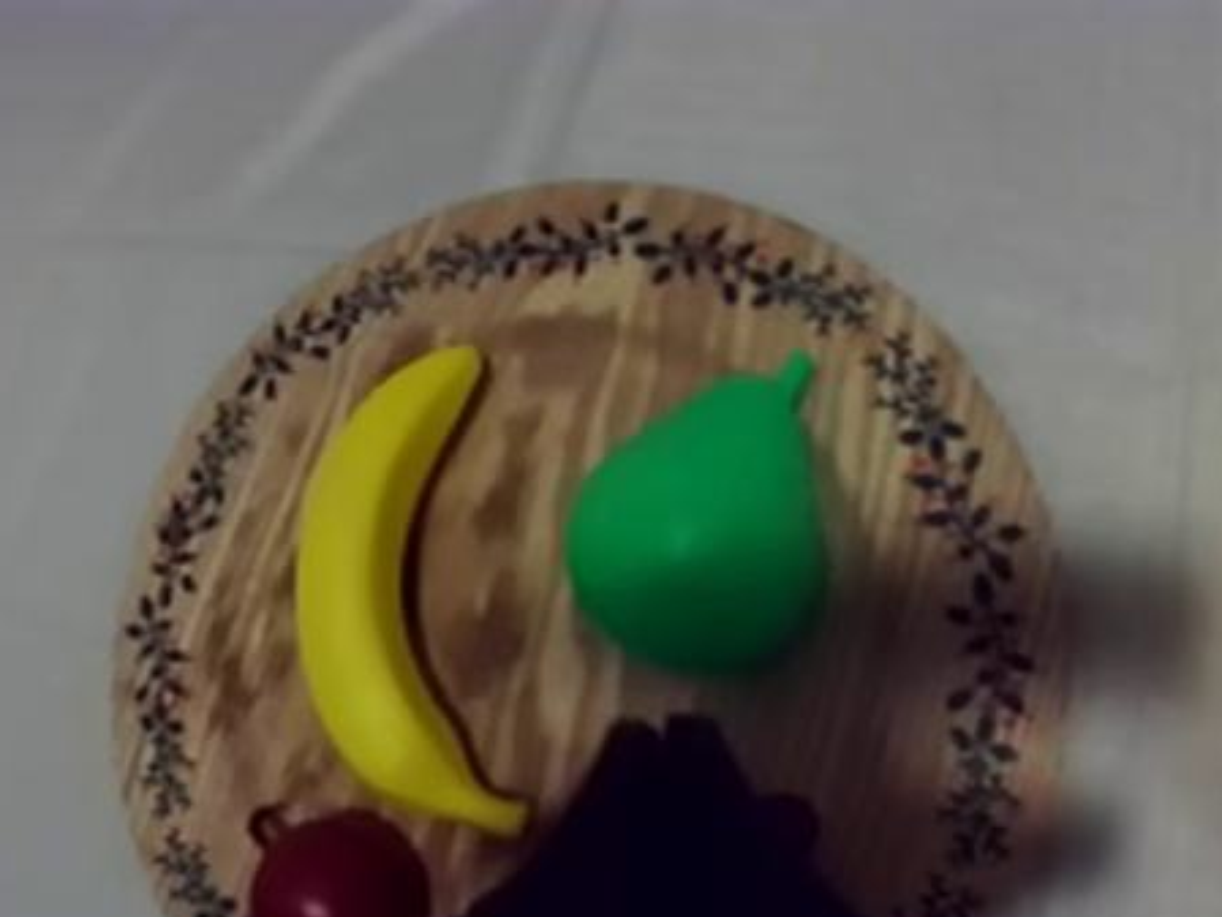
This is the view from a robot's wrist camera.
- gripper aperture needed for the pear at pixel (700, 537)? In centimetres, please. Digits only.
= 6.6
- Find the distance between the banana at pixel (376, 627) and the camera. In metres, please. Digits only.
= 0.289
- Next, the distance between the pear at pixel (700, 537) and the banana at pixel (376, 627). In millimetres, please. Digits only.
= 100
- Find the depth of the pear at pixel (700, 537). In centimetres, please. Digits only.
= 26.0
